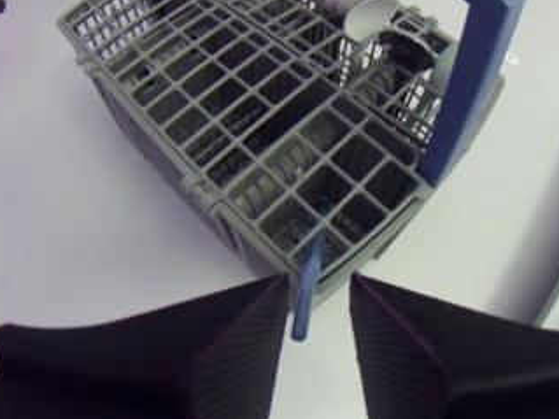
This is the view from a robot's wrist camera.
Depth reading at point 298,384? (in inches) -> 9.2
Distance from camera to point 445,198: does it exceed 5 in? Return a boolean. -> true
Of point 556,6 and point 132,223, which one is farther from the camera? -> point 556,6
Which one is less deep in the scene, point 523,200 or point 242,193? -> point 242,193
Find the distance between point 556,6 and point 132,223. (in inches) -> 21.5
